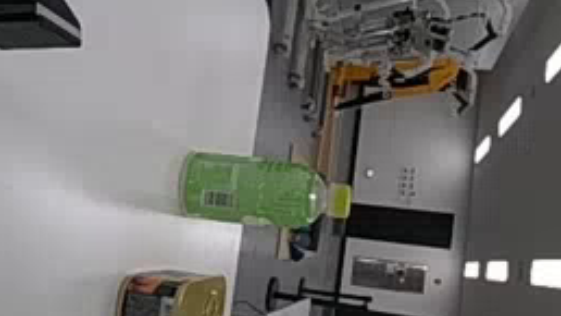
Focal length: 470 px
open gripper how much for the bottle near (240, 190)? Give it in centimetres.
5.6 centimetres
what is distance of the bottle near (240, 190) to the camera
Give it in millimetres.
408 millimetres
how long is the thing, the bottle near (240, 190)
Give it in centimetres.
15.2 centimetres
